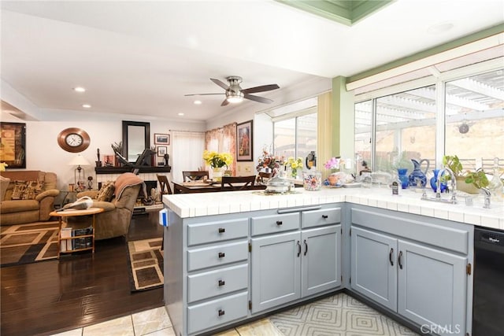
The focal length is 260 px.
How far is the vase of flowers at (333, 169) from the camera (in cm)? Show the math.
Endpoints: (333, 156), (335, 186)
Actual span ≈ 33.3 cm
Span in the image = √((335 - 333)² + (186 - 156)²) = 30 px
Distance = focal length · actual span / span in the image = 260 · 33.3 / 30 = 288.6 cm
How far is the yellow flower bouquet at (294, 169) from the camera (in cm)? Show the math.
Endpoints: (294, 157), (294, 178)
Actual span ≈ 22.0 cm
Span in the image = 178 - 157 = 21 px
Distance = focal length · actual span / span in the image = 260 · 22.0 / 21 = 272.4 cm
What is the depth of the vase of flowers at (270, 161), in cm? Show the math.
Endpoints: (269, 152), (258, 175)
Actual span ≈ 23.9 cm
Span in the image = √((269 - 258)² + (175 - 152)²) = 25 px
Distance = focal length · actual span / span in the image = 260 · 23.9 / 25 = 248.6 cm
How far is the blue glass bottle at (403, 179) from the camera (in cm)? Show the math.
Endpoints: (402, 168), (404, 189)
Actual span ≈ 21.3 cm
Span in the image = √((404 - 402)² + (189 - 168)²) = 21 px
Distance = focal length · actual span / span in the image = 260 · 21.3 / 21 = 263.7 cm
